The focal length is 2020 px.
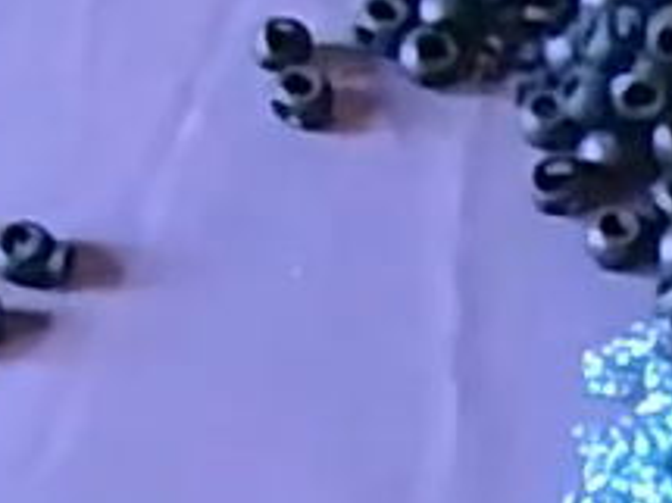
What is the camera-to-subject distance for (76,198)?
514 millimetres

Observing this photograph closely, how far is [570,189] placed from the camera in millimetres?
496

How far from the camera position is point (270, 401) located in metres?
0.48

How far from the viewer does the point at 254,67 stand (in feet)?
1.75

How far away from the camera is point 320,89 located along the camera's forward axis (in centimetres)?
52.0

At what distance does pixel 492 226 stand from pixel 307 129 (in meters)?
0.06

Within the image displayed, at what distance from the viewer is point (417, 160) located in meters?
0.51

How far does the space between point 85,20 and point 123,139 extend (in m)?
0.04

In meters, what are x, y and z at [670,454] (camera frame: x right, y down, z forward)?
(0.077, 0.047, 0.460)

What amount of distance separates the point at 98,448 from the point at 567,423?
0.360 feet

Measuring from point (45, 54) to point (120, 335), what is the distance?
0.09 metres

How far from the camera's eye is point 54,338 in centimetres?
49.6

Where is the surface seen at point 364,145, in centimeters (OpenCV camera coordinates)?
(0.7, -2.7, 51.8)

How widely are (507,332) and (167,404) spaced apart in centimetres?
8.3

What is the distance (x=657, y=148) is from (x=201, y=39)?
0.417 feet

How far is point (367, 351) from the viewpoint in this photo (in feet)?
1.60

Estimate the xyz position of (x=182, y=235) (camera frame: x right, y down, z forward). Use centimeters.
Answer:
(-3.7, -0.4, 50.9)

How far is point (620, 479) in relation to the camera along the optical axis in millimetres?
459
